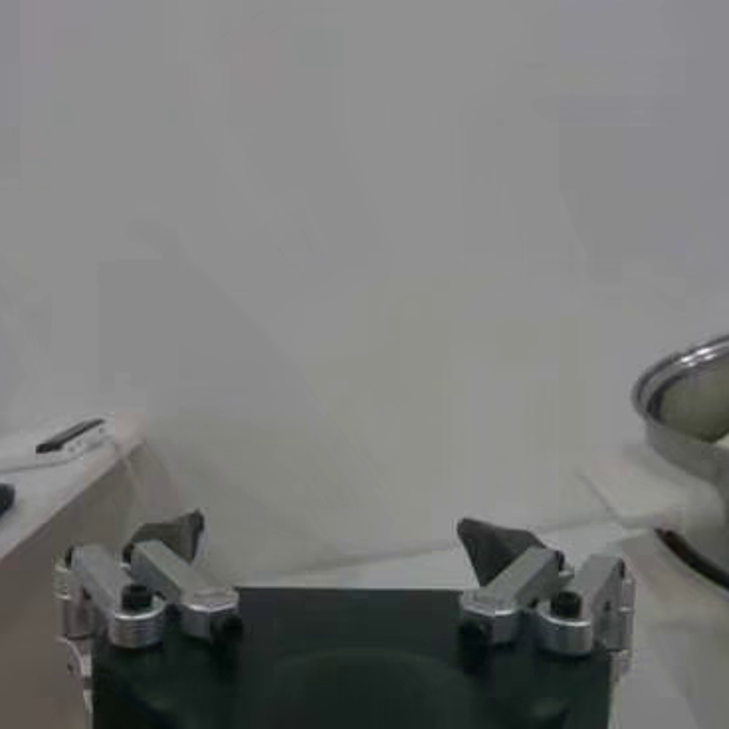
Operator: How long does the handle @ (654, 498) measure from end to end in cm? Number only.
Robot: 6.9
